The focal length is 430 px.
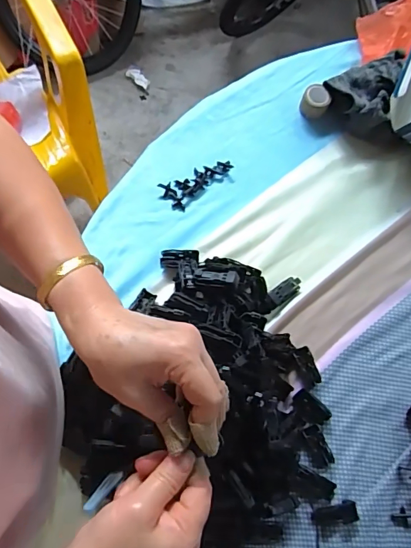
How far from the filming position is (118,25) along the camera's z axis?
1690 mm

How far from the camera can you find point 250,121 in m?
0.634

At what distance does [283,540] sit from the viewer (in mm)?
441

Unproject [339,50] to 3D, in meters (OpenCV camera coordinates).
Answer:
(0.201, -0.332, 0.699)

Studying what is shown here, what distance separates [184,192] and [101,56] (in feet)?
4.521

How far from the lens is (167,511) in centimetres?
26.2

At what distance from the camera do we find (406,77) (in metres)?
0.548

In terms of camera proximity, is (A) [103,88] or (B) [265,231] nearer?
(B) [265,231]

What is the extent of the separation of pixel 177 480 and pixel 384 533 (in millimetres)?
324

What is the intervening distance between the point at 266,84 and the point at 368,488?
0.553 metres

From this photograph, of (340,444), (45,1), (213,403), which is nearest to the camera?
(213,403)

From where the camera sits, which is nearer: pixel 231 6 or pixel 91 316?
pixel 91 316

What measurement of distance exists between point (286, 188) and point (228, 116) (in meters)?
0.137

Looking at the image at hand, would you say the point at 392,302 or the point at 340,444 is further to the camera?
the point at 392,302

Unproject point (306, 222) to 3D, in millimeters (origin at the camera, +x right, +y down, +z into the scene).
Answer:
(130, -64, 574)

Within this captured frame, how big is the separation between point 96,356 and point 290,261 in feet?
1.113

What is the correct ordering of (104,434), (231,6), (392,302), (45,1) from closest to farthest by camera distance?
(104,434)
(392,302)
(45,1)
(231,6)

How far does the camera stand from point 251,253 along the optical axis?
1.820 feet

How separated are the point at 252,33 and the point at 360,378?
1.759m

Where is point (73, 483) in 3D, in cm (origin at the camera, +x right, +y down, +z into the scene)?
(-14.7, 23.1, 44.7)

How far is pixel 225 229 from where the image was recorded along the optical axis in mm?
566

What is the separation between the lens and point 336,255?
1.842 feet

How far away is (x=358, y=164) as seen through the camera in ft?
2.013
